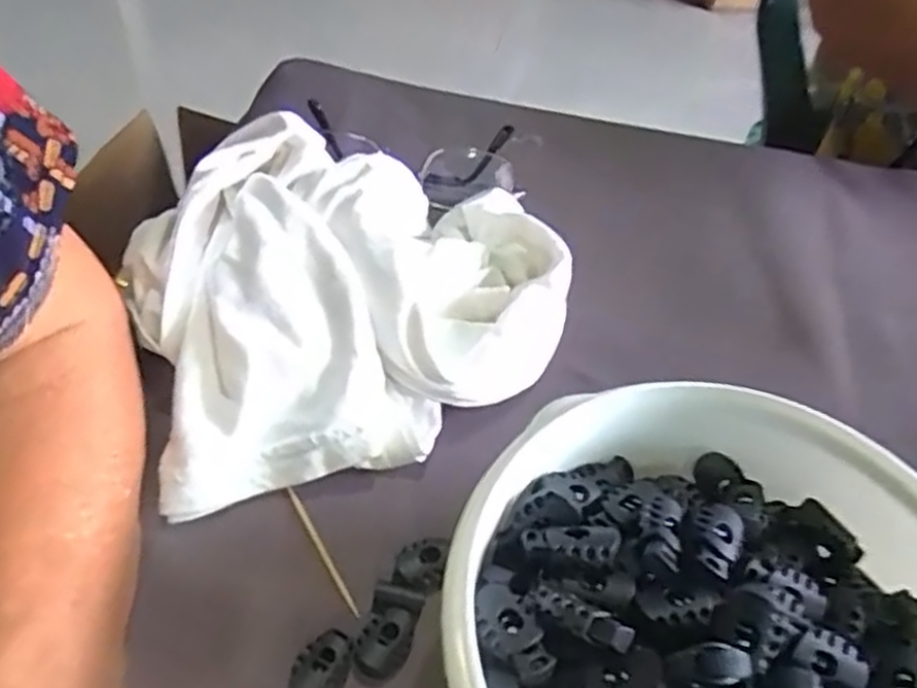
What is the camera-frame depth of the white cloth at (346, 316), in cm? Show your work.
Opposite edges: (119, 284), (570, 284)
Real size across the view ≈ 19.7 cm
Size in pixels = 570 - 119 = 451 px
Focal length ≈ 770 px
Distance from the camera = focal length * real size / size in pixels = 770 * 19.7 / 451 = 33.6 cm
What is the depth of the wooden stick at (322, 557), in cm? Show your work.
Opposite edges: (289, 488), (357, 618)
Real size across the view ≈ 5.6 cm
Size in pixels = sqrt((357 - 289)^2 + (618 - 488)^2) = 147 px
Distance from the camera = focal length * real size / size in pixels = 770 * 5.6 / 147 = 29.3 cm
